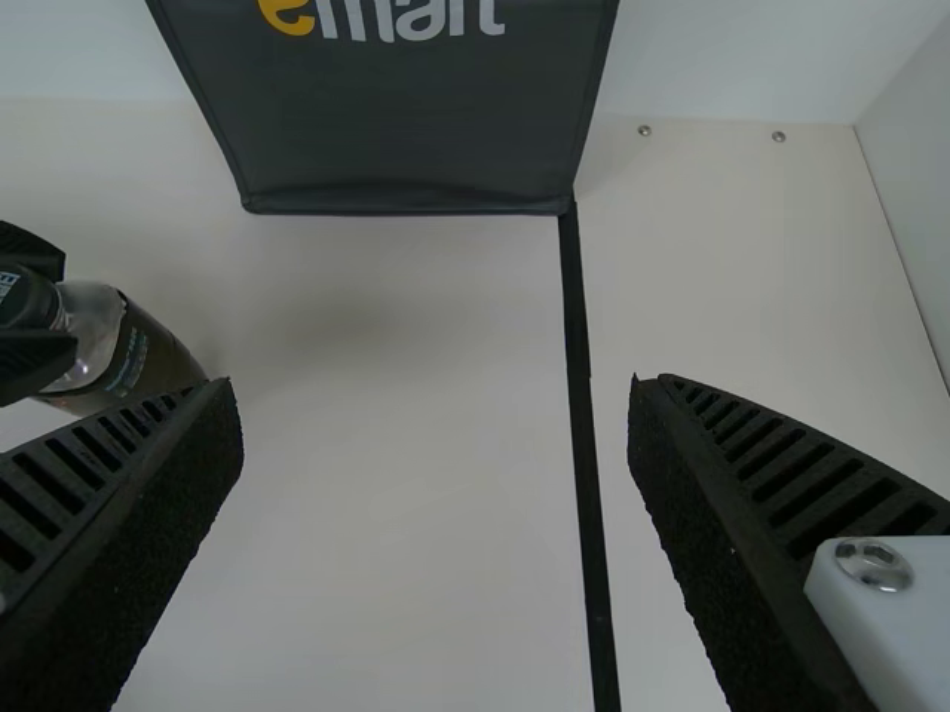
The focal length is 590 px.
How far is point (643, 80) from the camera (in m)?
0.558
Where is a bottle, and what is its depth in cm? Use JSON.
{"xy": [83, 349], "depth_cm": 30.4}
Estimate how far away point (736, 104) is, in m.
0.582
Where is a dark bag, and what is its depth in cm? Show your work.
Position in the image: (348, 107)
Opposite edges: (201, 107), (593, 107)
Span in the image = 593 - 201 = 392 px
Real span ≈ 28.9 cm
Distance = focal length * real span / span in the image = 590 * 28.9 / 392 = 43.5 cm
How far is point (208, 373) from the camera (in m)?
0.456
